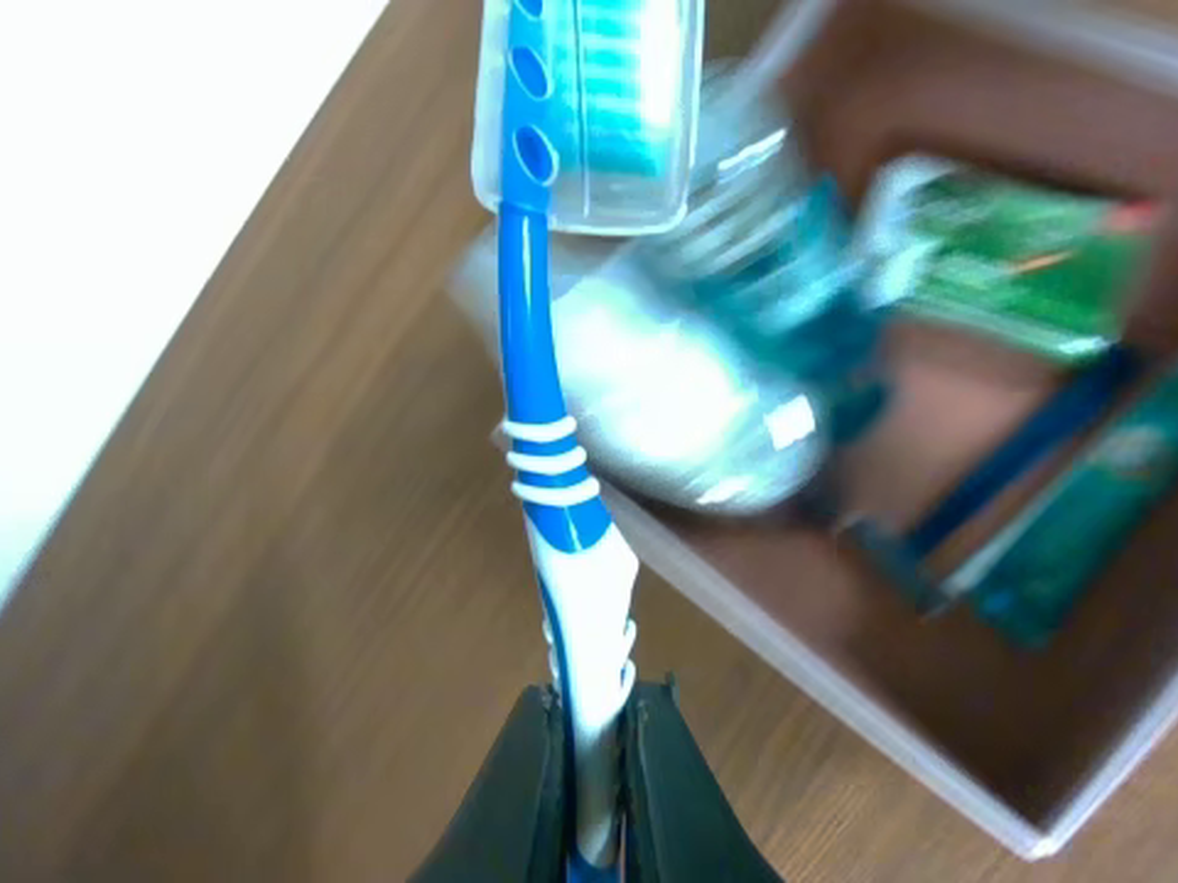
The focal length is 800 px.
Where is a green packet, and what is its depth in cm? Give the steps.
Pixel: (1002, 256)
Endpoints: (860, 230), (1129, 287)
Apparent size = √((1129 - 860)² + (287 - 230)²) = 275 px
True size ≈ 9.0 cm
Distance from the camera = focal length · true size / apparent size = 800 · 9.0 / 275 = 26.2 cm
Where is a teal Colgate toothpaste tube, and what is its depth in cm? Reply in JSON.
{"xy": [1029, 575], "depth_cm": 26.9}
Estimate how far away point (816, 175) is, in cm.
33.3
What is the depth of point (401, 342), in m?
0.407
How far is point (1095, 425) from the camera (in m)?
0.277
